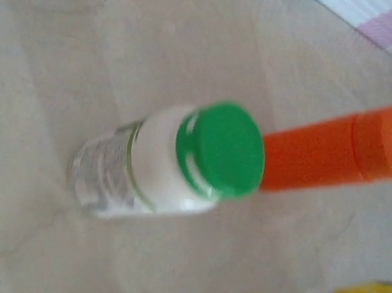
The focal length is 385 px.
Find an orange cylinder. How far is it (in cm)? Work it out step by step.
Location: (331, 153)
Opposite edges: (330, 120), (339, 184)
Size in the image = sqrt((339 - 330)**2 + (184 - 120)**2) = 65 px
Real size ~ 4.7 cm
Depth = focal length * real size / size in the image = 385 * 4.7 / 65 = 27.8 cm
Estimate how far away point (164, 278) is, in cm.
25.8
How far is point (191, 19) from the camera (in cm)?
30.9
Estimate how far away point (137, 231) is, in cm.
25.0
